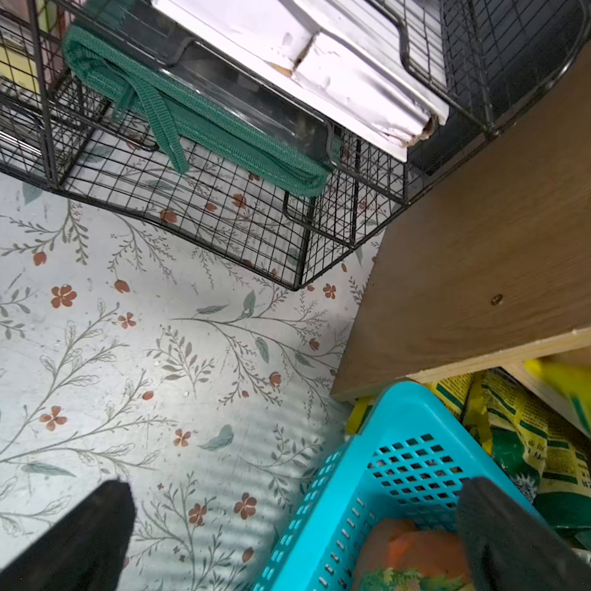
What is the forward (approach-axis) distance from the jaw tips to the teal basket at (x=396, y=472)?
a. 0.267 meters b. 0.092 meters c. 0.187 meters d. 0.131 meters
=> d.
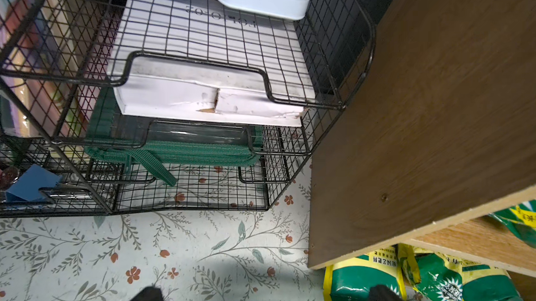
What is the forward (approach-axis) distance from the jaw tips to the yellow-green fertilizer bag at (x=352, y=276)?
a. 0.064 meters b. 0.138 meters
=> b.
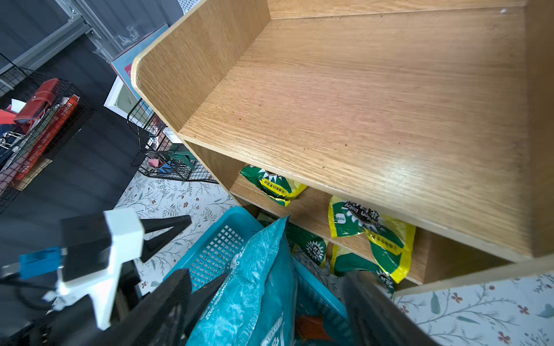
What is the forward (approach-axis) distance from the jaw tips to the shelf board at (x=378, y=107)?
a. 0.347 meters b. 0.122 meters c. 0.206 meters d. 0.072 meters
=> b.
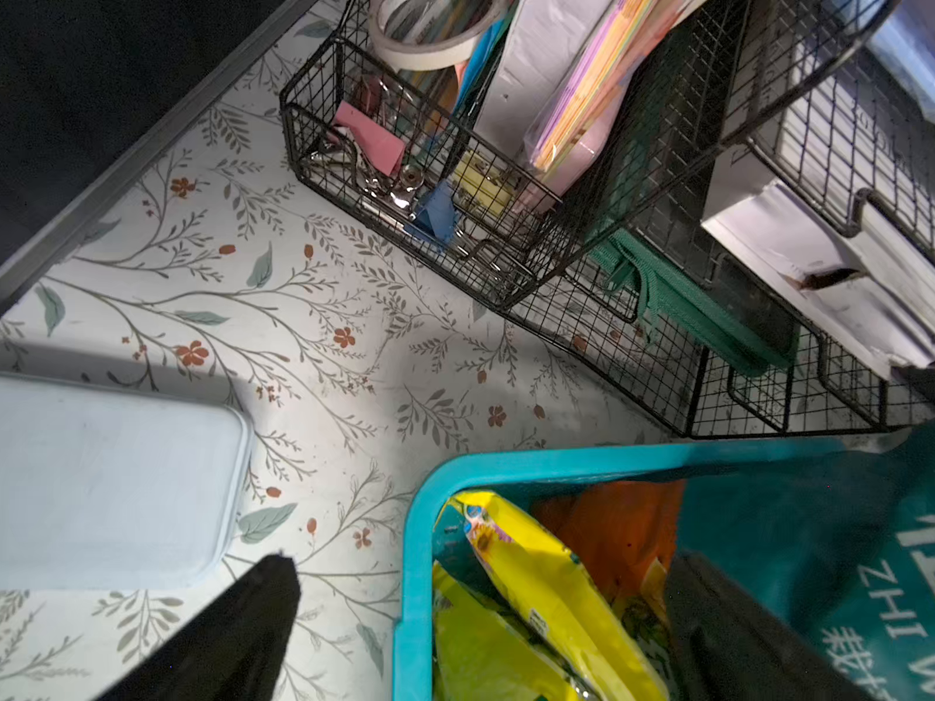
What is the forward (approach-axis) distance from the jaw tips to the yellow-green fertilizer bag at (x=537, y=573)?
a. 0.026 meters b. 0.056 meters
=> b.
